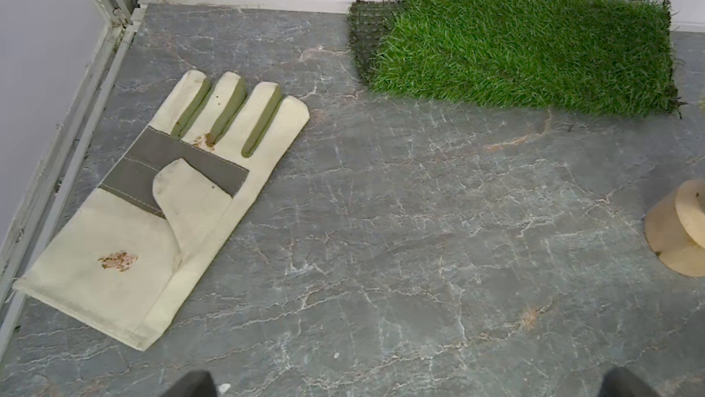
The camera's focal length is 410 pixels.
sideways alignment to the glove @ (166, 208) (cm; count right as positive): -20.9
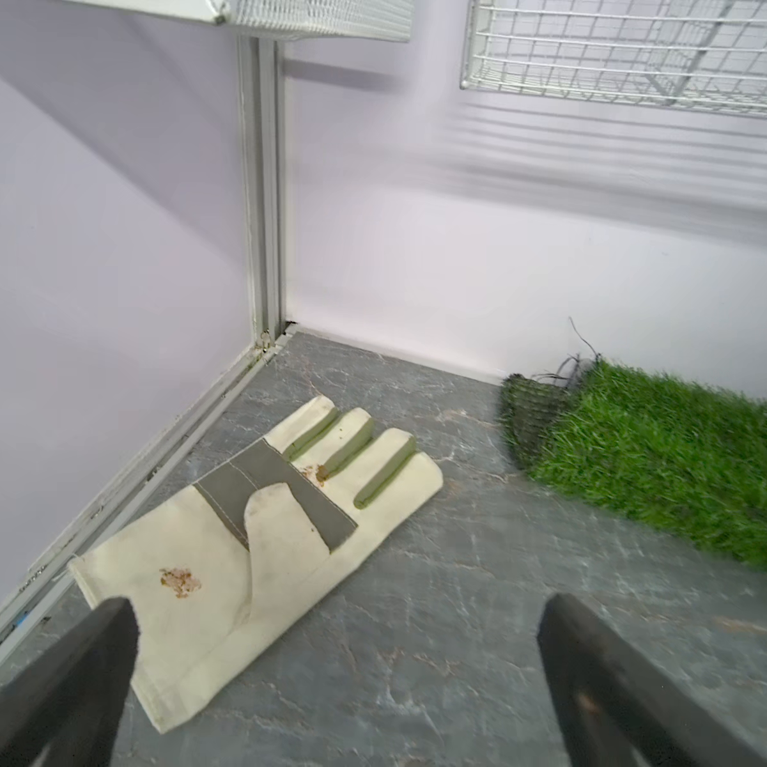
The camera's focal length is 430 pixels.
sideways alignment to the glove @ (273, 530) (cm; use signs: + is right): -3.9
